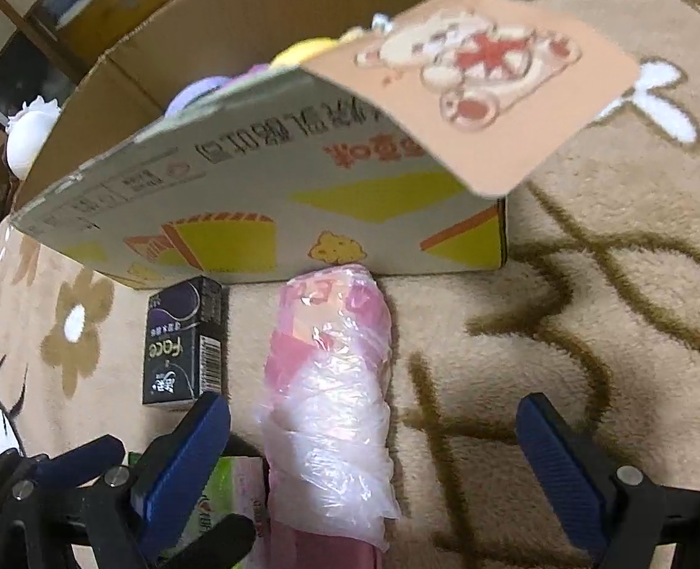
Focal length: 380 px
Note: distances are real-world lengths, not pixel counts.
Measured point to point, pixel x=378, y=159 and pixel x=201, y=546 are 0.128m apart.
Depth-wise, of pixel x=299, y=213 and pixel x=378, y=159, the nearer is pixel x=378, y=159.
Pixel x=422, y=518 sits 0.122m from the camera.
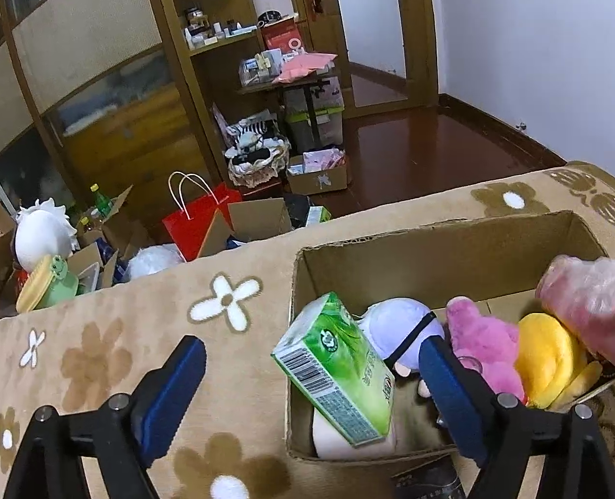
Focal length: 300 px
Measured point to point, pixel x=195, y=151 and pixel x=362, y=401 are 1.279m apart.
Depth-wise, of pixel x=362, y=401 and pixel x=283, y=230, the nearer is pixel x=362, y=401.
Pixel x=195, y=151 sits 1.190m from the camera.
